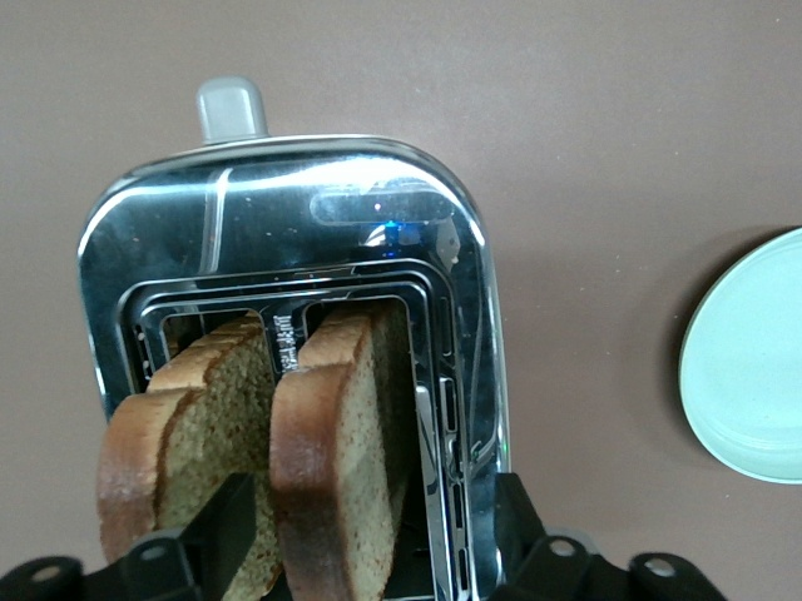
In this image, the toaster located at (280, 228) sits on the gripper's left.
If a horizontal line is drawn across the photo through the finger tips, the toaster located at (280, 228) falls above it.
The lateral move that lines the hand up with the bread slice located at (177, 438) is 0.060m to the left.
